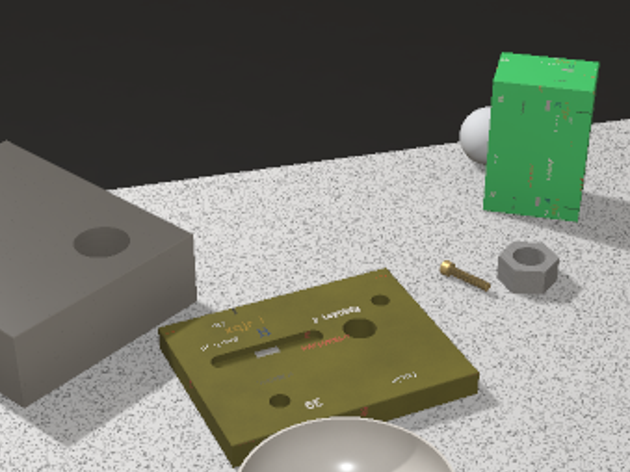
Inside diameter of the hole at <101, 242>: 0.033 meters
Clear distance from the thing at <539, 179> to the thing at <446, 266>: 0.075 meters
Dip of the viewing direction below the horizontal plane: 33°
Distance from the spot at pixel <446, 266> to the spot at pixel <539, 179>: 0.097 meters
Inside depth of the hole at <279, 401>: 0.008 meters
